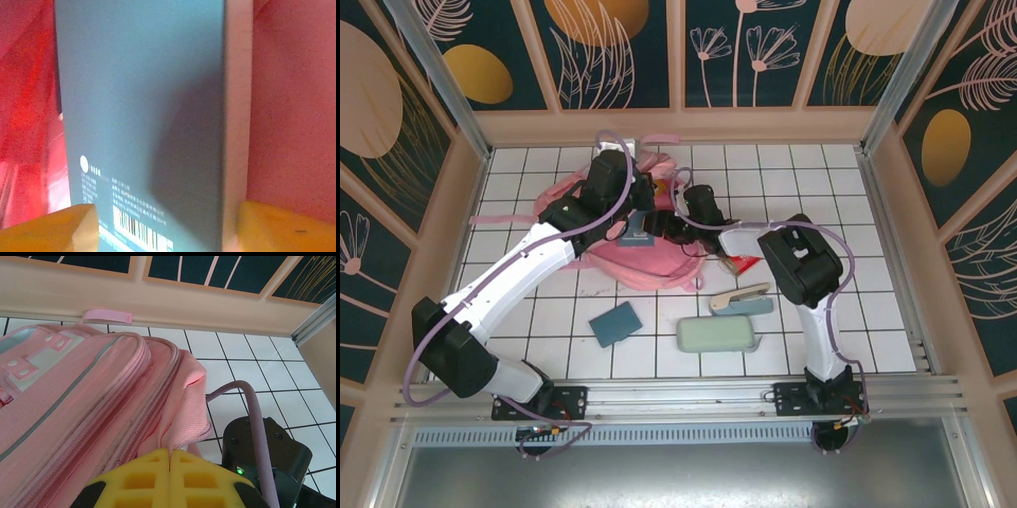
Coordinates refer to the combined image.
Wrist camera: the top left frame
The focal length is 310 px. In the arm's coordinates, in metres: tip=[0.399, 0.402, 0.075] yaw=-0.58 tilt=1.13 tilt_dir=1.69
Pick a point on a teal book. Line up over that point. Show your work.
Teal book: at (146, 71)
Where the gripper would land: (178, 217)
Offset right in the picture: about 0.005 m (as if seen from straight overhead; perspective puts the point's pixel left of the landing spot)
Offset up in the picture: about 0.044 m
Picture right, in the arm's axes = (cos(yaw), sin(yaw)) = (cos(-0.58), sin(-0.58)) = (0.836, -0.548)
Picture up, in the arm's axes = (-sin(yaw), cos(yaw)) = (0.548, 0.836)
Move = offset right * picture right + offset up * picture up = 0.005 * (0.836, -0.548) + 0.044 * (0.548, 0.836) = (0.028, 0.034) m
Target = tip + move = (0.399, 0.402) + (0.028, 0.034) = (0.427, 0.436) m
Distance to move = sqrt(0.028^2 + 0.034^2) = 0.044 m
Lined up before moving (within 0.02 m)? 0.044 >= 0.02, so no
